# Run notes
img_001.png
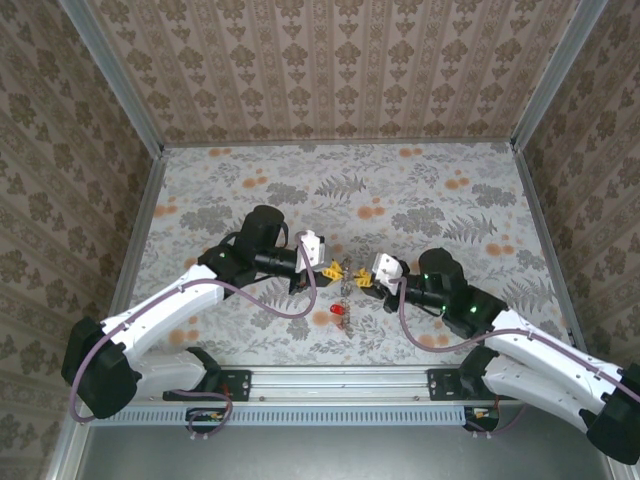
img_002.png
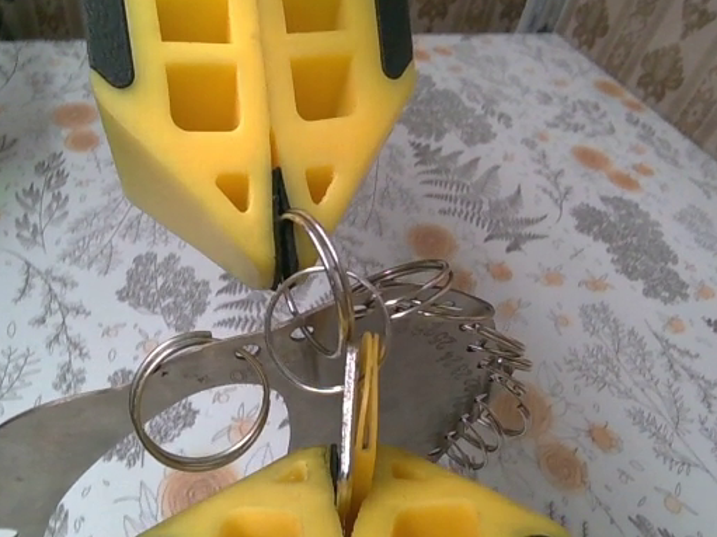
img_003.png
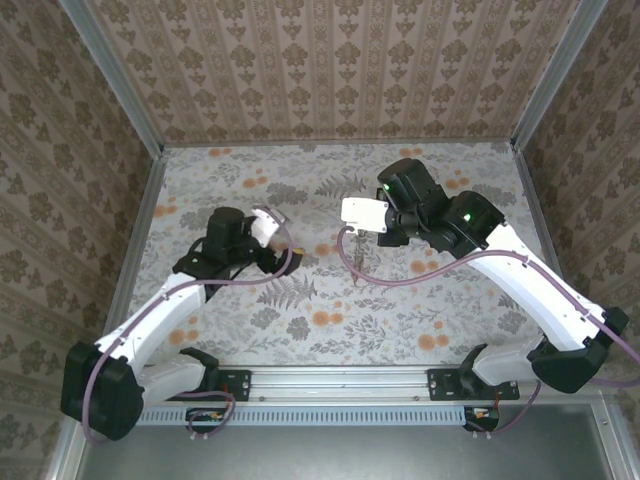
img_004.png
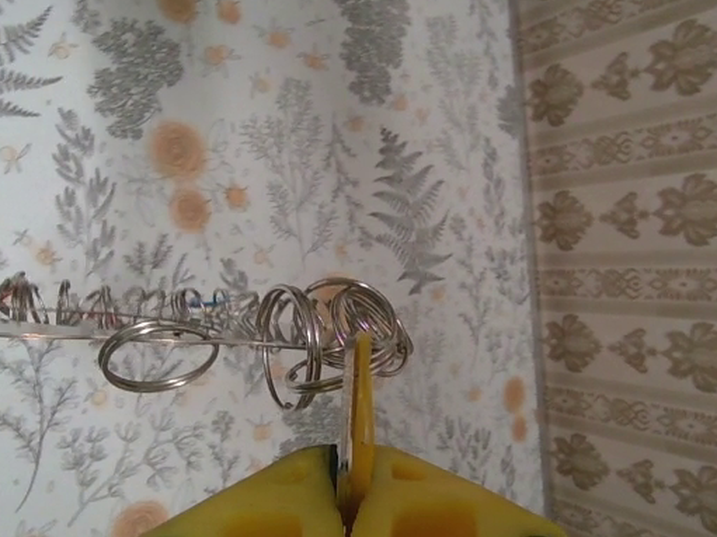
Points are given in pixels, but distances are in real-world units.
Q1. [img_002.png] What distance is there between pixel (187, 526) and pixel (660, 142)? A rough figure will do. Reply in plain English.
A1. The distance from pixel (187, 526) to pixel (660, 142) is 27 inches.

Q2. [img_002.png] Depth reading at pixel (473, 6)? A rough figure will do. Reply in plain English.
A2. The camera sees pixel (473, 6) at a depth of 32 inches.

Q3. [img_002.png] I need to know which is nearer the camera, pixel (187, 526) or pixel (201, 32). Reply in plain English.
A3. Of pixel (187, 526) and pixel (201, 32), the camera is closer to pixel (187, 526).

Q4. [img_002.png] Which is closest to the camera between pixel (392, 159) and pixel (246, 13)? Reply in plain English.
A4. Comparing pixel (392, 159) and pixel (246, 13), the smaller distance from the camera belongs to pixel (246, 13).

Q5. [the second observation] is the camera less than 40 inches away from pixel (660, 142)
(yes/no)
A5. yes

